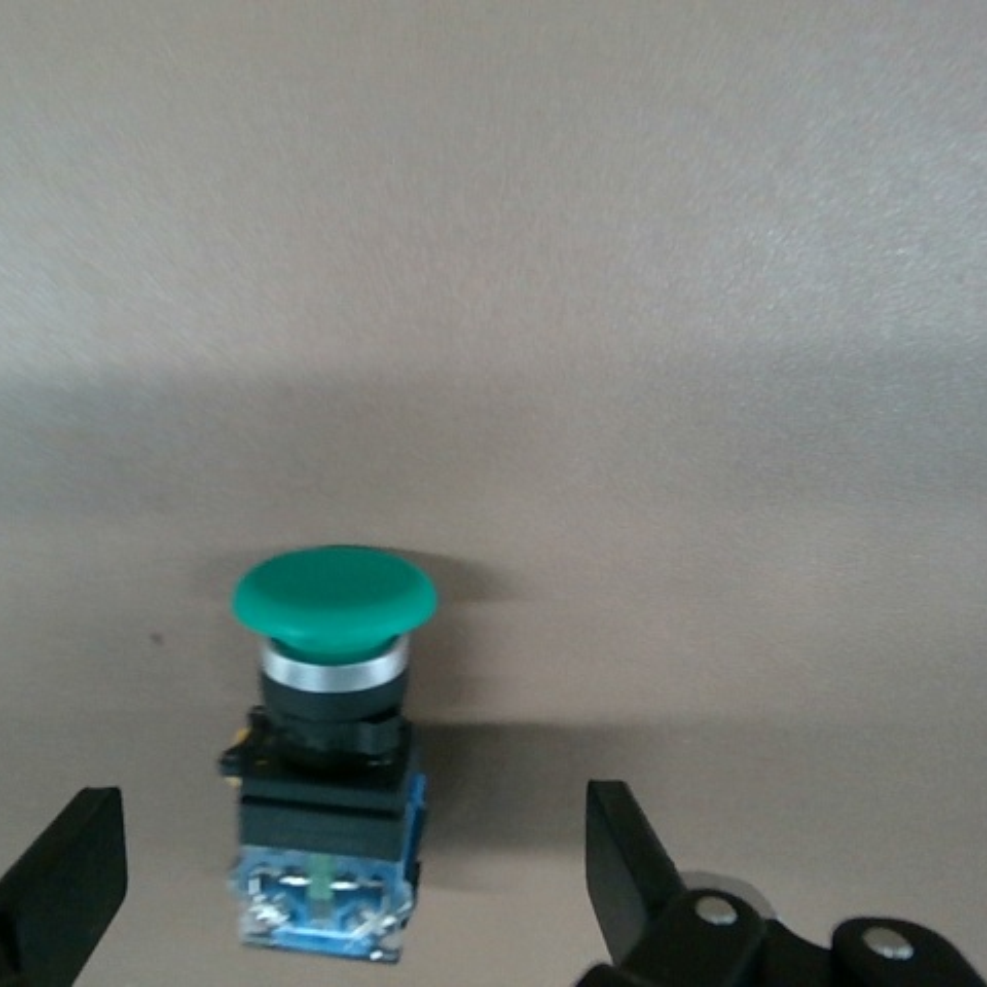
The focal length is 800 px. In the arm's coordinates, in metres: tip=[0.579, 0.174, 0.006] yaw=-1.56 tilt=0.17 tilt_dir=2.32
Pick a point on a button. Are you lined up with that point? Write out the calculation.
Button: pixel (332, 765)
Spot straight below the gripper: (359, 803)
Error right in the image ≈ -0.003 m
Error up in the image ≈ 0.014 m
Image right, in the arm's axes = (cos(yaw), sin(yaw)) = (cos(-1.56), sin(-1.56)) = (0.011, -1.000)
Image up, in the arm's axes = (-sin(yaw), cos(yaw)) = (1.000, 0.011)
Move = error right × image right + error up × image up = -0.003 × (0.011, -1.000) + 0.014 × (1.000, 0.011) = (0.014, 0.003) m
New position = tip + move = (0.579, 0.174) + (0.014, 0.003) = (0.593, 0.177) m
Length of the move = √(0.014² + 0.003²) = 0.014 m
Lined up (within 0.02 m)? 0.014 < 0.02, so yes
